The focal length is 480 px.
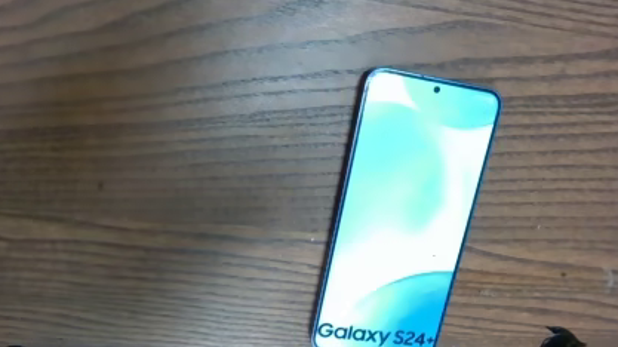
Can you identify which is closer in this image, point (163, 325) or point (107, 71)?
point (107, 71)

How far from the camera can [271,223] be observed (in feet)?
0.844

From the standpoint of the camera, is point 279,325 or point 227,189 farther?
point 279,325

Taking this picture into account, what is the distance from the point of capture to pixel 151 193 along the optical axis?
0.241 metres

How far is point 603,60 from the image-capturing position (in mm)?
279

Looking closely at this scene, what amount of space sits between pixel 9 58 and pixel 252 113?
0.383ft

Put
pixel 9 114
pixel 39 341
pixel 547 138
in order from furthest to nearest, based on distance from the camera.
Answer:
pixel 547 138 → pixel 39 341 → pixel 9 114

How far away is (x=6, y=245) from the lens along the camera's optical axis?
0.230 meters

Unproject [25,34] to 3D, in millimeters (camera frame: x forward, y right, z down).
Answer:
(216, -131, -64)

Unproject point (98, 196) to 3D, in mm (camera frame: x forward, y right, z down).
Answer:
(236, -107, 12)

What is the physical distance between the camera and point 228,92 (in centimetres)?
24.0

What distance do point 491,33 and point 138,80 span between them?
0.182 meters

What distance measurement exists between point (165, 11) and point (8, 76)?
0.080m

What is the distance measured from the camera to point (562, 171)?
288 millimetres

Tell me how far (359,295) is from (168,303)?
10.5 cm

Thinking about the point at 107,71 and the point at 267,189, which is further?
the point at 267,189

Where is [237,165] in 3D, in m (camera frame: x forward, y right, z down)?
(0.248, -0.037, -0.004)

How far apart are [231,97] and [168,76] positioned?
3.2 cm

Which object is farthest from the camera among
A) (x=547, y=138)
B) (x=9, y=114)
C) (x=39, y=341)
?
(x=547, y=138)

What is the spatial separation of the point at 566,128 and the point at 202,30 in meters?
0.207

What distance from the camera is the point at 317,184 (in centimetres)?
25.9

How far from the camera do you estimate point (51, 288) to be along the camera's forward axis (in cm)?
23.9

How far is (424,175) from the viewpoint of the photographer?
261 millimetres
